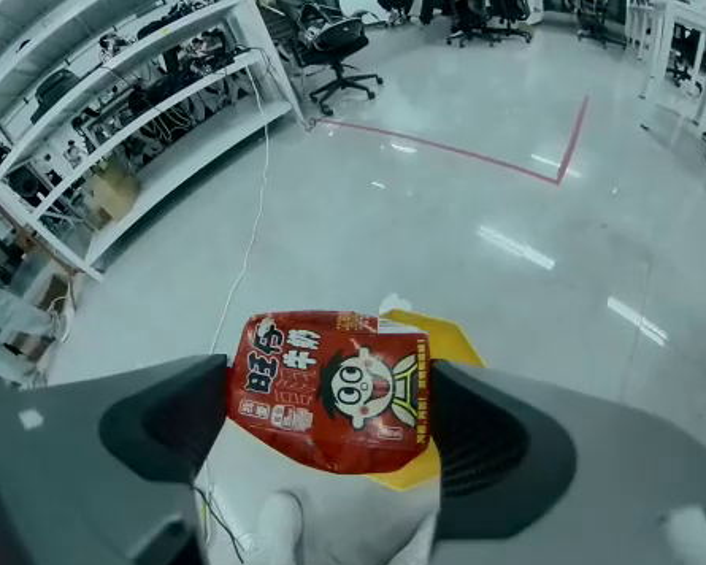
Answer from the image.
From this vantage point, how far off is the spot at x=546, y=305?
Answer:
55.4cm, roughly.
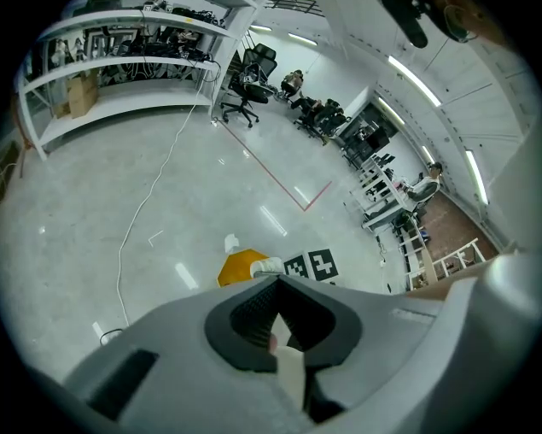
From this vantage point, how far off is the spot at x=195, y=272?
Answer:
57.9cm, roughly.
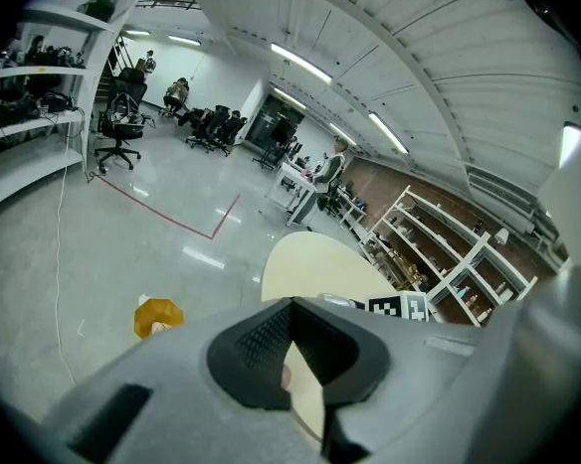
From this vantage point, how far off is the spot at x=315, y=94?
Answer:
365.3cm, roughly.
